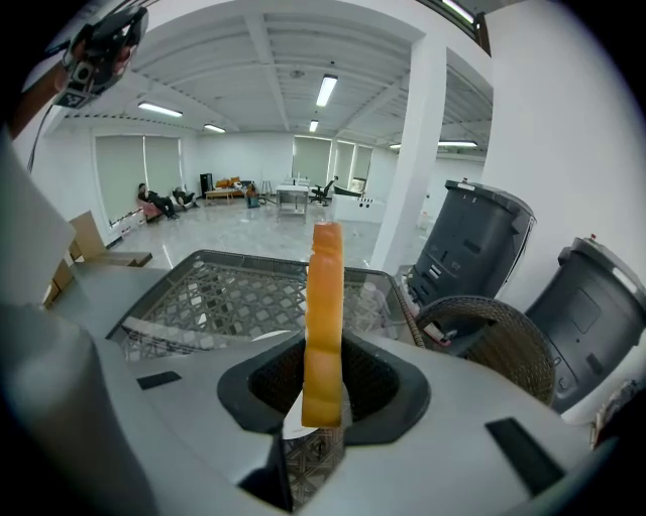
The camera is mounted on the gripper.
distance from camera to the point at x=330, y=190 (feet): 18.6
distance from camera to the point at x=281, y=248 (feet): 8.0
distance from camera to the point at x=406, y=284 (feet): 4.0
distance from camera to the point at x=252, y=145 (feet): 14.9
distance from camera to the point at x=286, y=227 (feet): 10.4
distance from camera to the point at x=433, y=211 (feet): 14.3
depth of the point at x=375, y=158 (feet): 17.3
